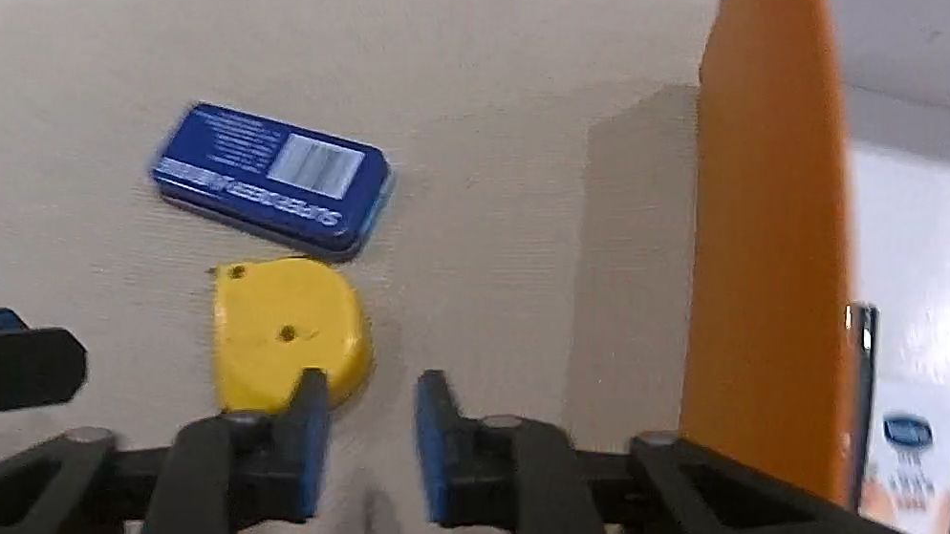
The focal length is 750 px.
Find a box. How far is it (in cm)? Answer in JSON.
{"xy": [925, 66], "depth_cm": 21.6}
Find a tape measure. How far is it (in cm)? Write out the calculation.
Position in the image: (283, 316)
Edges: (214, 341), (366, 326)
Apparent span = sqrt((366 - 214)^2 + (341 - 326)^2) = 153 px
Actual span: about 4.6 cm
Depth = focal length * actual span / apparent span = 750 * 4.6 / 153 = 22.5 cm
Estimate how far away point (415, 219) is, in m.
0.256
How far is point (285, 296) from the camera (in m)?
0.226
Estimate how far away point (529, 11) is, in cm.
29.9
